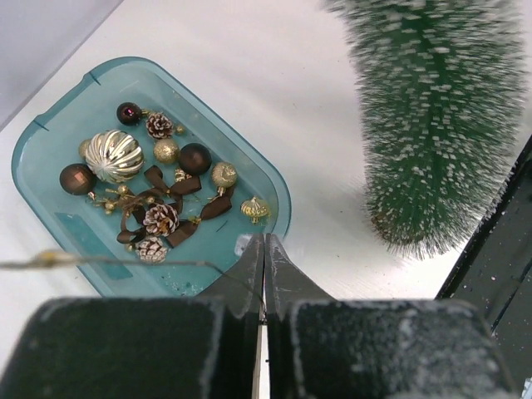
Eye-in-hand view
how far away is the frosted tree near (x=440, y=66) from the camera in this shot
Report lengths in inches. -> Approx. 7 inches.
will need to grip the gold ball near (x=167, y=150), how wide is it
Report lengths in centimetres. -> Approx. 4 centimetres.
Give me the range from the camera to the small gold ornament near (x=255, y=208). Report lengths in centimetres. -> Approx. 44 centimetres.
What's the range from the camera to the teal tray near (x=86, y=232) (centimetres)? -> Approx. 44 centimetres.
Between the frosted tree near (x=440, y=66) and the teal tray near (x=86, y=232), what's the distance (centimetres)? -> Approx. 45 centimetres.
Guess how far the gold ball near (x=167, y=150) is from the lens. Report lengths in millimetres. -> Approx. 470 millimetres.
